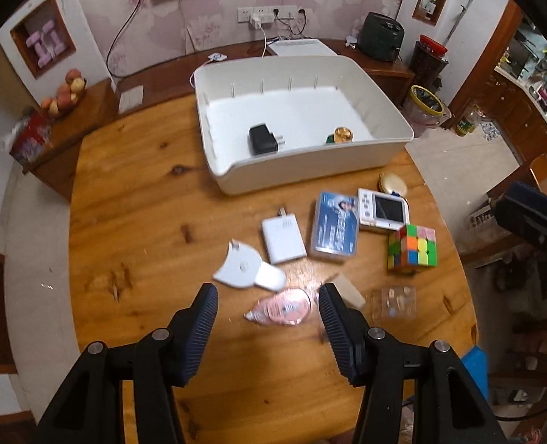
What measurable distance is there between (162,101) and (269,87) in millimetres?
650

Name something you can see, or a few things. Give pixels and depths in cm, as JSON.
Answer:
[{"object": "white charger", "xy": [283, 237], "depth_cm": 28.1}, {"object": "black plug adapter", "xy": [263, 139], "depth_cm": 33.8}, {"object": "colour cube", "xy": [412, 247], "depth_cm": 25.5}, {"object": "blue card case", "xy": [335, 227], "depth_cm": 28.2}, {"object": "table", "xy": [132, 204], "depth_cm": 31.3}, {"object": "white bin", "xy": [342, 162], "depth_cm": 30.9}]

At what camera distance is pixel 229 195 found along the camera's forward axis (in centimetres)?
32.6

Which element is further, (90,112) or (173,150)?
(90,112)

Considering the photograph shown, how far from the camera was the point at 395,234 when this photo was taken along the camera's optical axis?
0.294 m

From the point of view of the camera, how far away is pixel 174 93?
0.818 m

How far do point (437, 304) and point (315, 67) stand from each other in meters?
0.476

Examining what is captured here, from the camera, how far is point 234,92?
0.393m

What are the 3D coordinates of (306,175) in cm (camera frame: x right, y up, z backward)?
(4.6, 6.6, -32.2)

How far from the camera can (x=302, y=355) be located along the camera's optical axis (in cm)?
25.1

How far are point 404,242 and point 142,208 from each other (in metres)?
0.372

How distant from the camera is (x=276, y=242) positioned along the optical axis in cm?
27.8

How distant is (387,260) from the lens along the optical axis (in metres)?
0.303

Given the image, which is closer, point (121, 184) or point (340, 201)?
point (340, 201)

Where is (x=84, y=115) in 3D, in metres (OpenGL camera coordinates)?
(-0.766, 0.450, -0.639)

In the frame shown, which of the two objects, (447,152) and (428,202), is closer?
(428,202)

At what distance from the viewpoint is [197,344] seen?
7.6 centimetres

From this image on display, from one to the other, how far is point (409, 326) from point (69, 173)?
1.281 metres
